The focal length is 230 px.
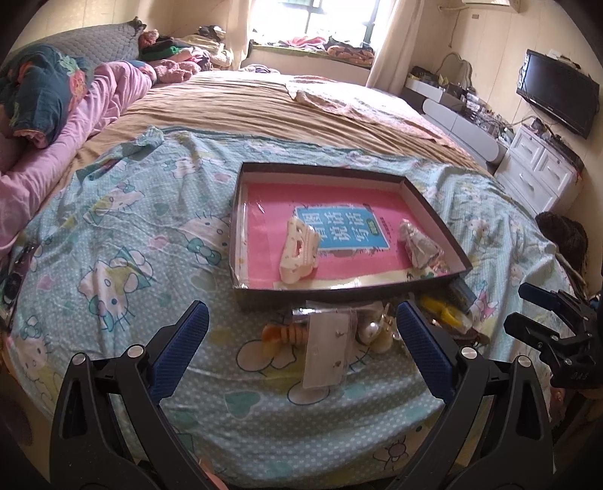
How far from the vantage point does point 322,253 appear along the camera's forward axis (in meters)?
0.276

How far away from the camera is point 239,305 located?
20.5cm

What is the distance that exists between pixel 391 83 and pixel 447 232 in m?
2.799

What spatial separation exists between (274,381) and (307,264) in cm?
11.7

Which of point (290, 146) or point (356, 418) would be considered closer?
point (356, 418)

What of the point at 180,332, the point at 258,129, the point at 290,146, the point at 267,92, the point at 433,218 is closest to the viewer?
the point at 180,332

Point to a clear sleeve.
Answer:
[325, 351]

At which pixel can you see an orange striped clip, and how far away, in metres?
[281, 334], 0.188 metres

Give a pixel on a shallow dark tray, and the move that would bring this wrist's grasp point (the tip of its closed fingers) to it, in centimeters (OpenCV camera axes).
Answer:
(433,222), offset (21.6, -6.3, 20.2)

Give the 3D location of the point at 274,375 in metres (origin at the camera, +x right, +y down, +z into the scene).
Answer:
(-0.023, 0.114, 0.172)

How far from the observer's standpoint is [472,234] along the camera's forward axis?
0.361m

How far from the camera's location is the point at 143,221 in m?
0.270

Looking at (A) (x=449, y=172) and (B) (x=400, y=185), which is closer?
(B) (x=400, y=185)

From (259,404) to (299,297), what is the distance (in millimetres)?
101

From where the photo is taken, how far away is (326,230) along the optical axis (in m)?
0.302

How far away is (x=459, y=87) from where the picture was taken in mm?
1576

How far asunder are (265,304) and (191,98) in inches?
35.89

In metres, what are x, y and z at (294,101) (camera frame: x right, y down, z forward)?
(-0.024, -0.534, 0.779)

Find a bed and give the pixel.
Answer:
(124, 234)

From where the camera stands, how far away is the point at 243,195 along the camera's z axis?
12.94 inches

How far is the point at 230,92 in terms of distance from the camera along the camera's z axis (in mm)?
809
